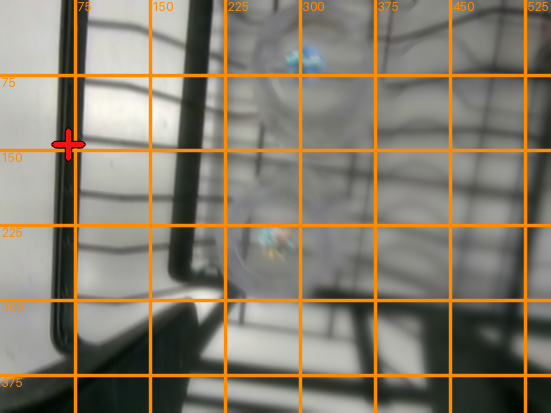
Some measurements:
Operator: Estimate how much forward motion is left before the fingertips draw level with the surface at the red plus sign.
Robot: about 0.085 m
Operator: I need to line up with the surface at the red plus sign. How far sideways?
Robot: 0.103 m left
